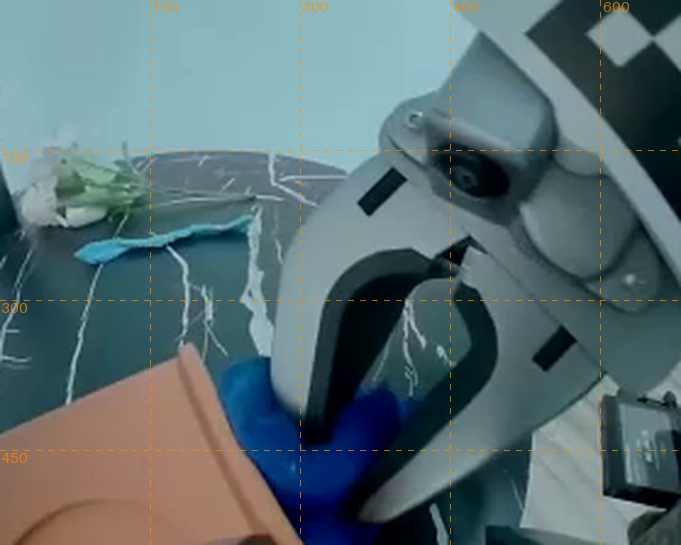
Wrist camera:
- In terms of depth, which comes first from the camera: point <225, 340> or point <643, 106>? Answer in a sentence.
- That's point <643, 106>.
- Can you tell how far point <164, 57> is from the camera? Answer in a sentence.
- I'd say 36.1 inches.
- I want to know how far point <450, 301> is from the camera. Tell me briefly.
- Estimated at 12.3 inches.
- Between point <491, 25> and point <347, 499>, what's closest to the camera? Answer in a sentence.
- That would be point <491, 25>.
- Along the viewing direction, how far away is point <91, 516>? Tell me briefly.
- About 3.9 inches.
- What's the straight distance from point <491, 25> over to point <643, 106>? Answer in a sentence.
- They're about 1.6 inches apart.
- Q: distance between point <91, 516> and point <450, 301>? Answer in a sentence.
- They're about 11.3 inches apart.
